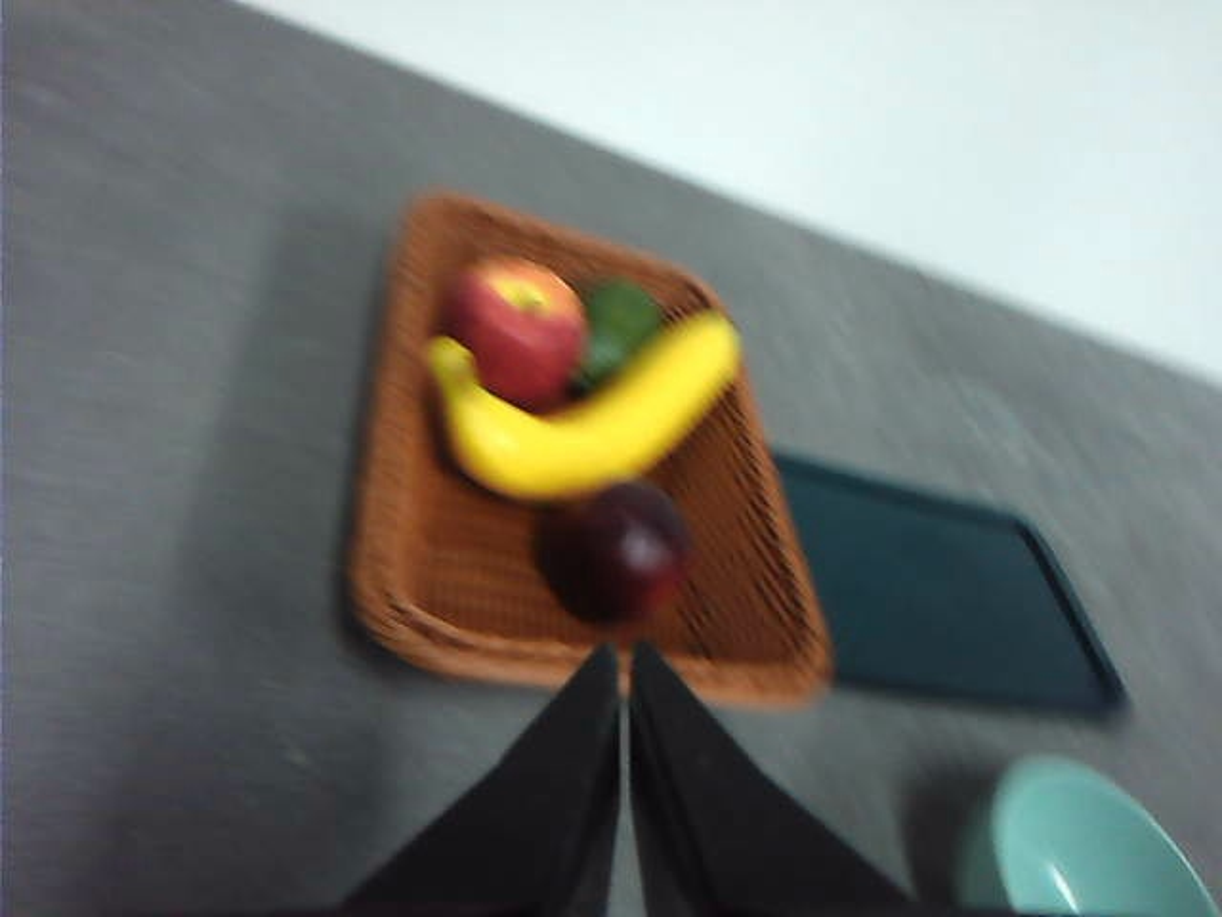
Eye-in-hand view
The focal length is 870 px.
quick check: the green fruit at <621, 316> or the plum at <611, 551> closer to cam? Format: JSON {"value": "plum"}
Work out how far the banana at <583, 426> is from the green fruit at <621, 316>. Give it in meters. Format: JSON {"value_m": 0.084}
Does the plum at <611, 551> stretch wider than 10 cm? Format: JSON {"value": false}
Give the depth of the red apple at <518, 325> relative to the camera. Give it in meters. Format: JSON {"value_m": 0.396}
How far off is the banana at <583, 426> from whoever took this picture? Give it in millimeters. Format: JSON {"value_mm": 405}
